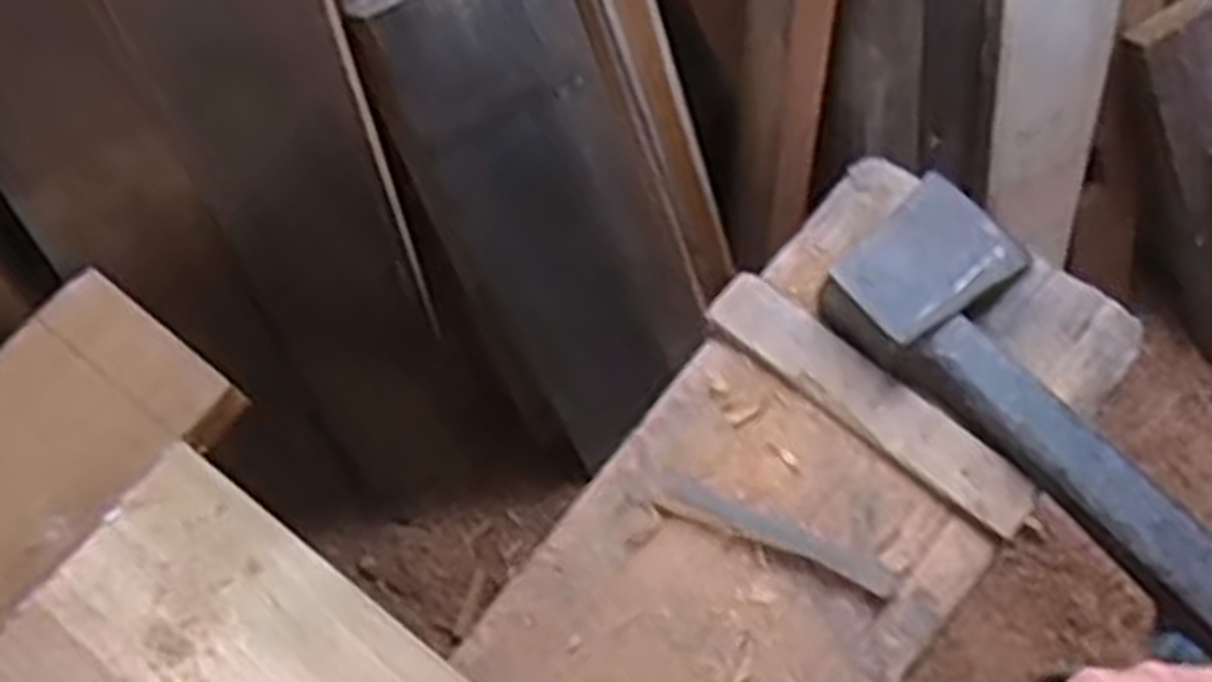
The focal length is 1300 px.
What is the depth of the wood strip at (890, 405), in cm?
68.8
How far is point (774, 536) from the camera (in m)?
0.673
